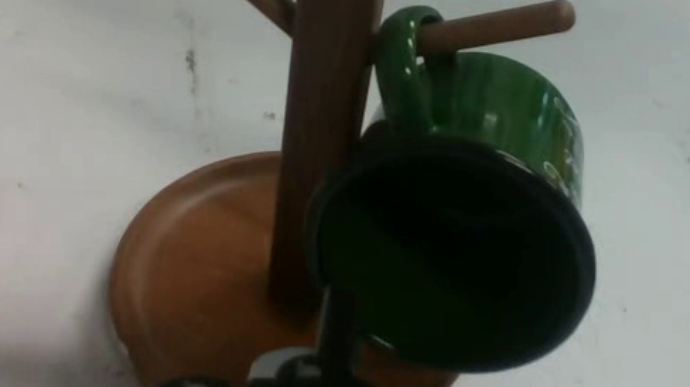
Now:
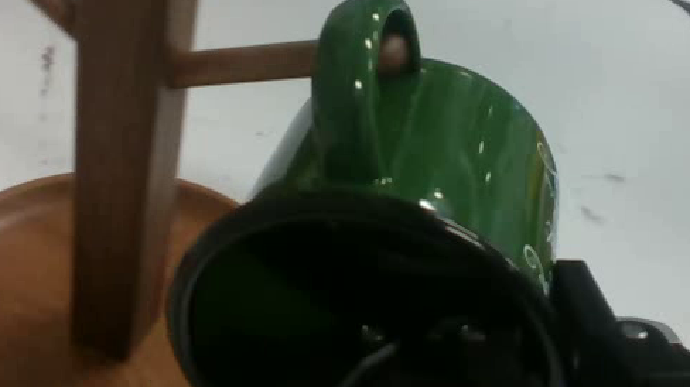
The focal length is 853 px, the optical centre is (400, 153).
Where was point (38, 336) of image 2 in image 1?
[238, 295]
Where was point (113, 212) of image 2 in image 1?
[314, 177]
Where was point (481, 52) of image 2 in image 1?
hidden
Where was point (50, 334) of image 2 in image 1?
[247, 292]
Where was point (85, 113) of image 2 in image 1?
[297, 92]
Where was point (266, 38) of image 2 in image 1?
hidden
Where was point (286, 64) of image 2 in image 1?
[471, 34]
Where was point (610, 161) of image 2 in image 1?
out of view
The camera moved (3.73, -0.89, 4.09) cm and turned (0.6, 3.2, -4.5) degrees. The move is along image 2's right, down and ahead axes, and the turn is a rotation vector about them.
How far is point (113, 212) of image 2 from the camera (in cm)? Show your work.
Match in image 1: (314, 177)
Lens distortion: small
With the camera's turn undone = (314, 177) rotated by (-0.6, -3.2, 4.5) degrees = (264, 177)
Disparity in x = 264 − 113 = 151 px
Pixels from centre = 264 − 400 = -136 px
Depth = (focal length × move right − pixels from centre × move ahead) ÷ disparity = (853 × 3.73 − (-136) × 4.09) ÷ 151 = (3181.69 − (-556.24)) ÷ 151 = 3737.93 ÷ 151 = 24.8 cm
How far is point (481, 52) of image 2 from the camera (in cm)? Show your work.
Match in image 1: hidden, so can't triangulate
Depth by eye ≈ 54.5 cm
